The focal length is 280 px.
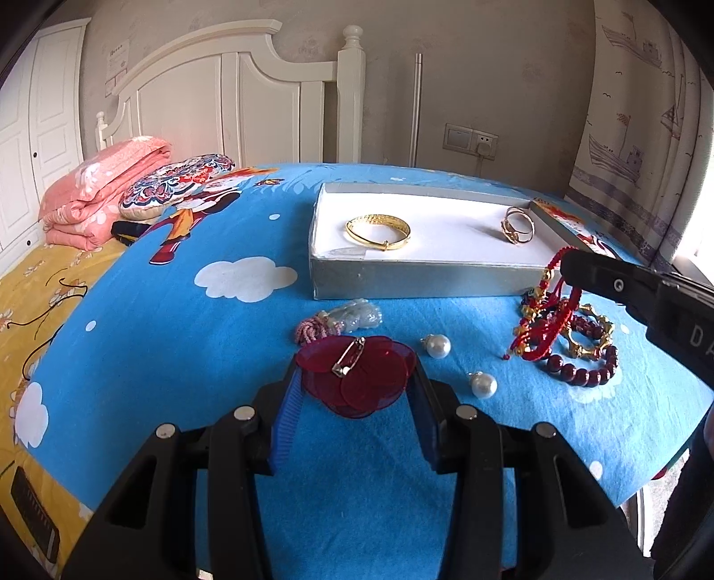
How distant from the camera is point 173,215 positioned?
0.310 meters

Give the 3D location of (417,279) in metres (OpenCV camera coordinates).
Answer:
(0.041, -0.010, 0.181)

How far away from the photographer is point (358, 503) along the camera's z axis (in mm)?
91

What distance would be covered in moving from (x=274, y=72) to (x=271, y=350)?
3.070 ft

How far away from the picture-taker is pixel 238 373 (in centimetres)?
13.9

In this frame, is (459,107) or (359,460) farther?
(459,107)

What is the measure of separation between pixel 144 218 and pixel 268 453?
73.0cm

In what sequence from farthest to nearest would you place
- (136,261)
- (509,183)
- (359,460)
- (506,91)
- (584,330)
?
(509,183)
(506,91)
(136,261)
(584,330)
(359,460)

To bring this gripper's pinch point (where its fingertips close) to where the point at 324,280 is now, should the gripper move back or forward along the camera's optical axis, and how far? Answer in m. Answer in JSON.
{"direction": "forward", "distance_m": 0.046}

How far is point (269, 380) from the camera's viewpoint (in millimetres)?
137

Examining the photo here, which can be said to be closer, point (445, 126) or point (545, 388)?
point (545, 388)

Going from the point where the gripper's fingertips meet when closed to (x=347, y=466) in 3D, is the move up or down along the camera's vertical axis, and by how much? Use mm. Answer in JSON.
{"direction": "down", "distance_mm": 41}

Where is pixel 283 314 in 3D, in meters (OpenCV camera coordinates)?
(-0.048, 0.014, 0.178)

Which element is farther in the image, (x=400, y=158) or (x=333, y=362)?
(x=400, y=158)

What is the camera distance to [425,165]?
809mm

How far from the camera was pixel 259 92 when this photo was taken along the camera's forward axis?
0.706m

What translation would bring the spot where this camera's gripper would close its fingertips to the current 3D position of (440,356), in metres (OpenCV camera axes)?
(0.048, 0.001, 0.017)

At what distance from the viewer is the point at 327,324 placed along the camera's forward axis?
0.154 m

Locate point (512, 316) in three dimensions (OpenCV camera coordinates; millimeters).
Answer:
(116, 17, 181)

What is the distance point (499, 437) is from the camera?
6.3 cm

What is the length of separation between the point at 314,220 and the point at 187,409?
164 mm

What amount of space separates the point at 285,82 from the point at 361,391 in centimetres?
94.9

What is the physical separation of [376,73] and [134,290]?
0.870m

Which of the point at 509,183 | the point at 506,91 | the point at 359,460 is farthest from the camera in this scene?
the point at 509,183

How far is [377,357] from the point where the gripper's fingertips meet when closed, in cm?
2.5

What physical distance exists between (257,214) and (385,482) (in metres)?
0.303

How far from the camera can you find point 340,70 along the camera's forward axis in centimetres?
61.5
